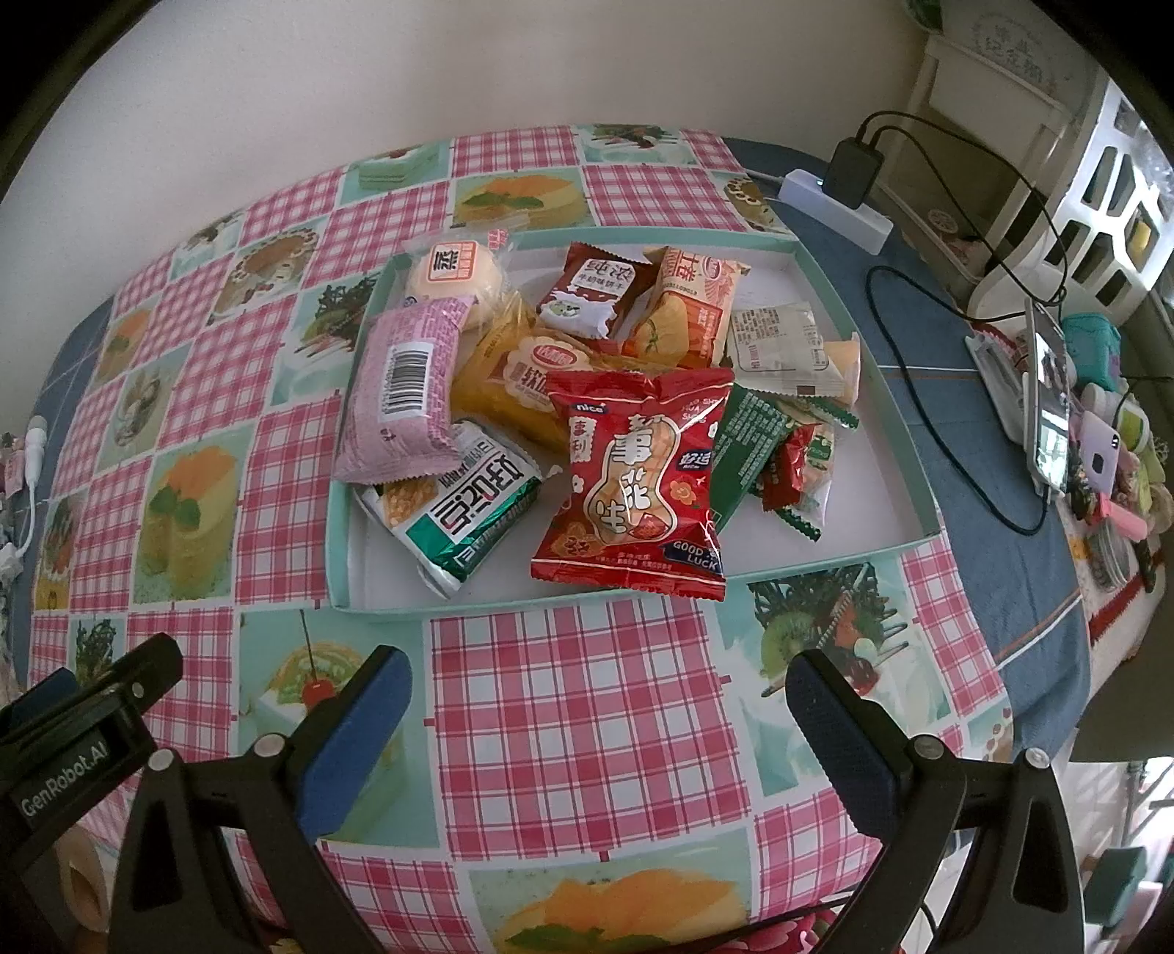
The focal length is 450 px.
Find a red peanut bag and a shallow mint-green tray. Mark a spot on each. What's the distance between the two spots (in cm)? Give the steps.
Red peanut bag: pixel (633, 521), depth ≈ 14.9 cm
Shallow mint-green tray: pixel (882, 508), depth ≈ 21.2 cm
Offset across the image ≈ 14.5 cm
Depth offset = 21.2 - 14.9 = 6.3 cm
Total distance = √(offset across the image² + depth offset²) = √(14.5² + 6.3²) = 15.8 cm
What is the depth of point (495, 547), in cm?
19.9
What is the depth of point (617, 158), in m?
0.337
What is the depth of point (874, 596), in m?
0.199
